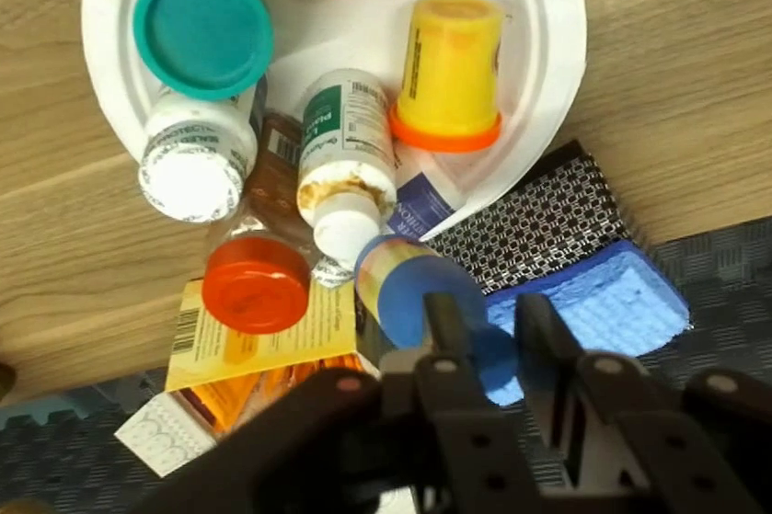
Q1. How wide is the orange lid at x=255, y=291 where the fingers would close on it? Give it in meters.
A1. Roughly 0.043 m.

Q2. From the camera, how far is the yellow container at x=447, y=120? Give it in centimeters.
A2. Roughly 28.9 cm.

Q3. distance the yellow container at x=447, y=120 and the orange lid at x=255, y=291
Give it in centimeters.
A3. Roughly 10.8 cm.

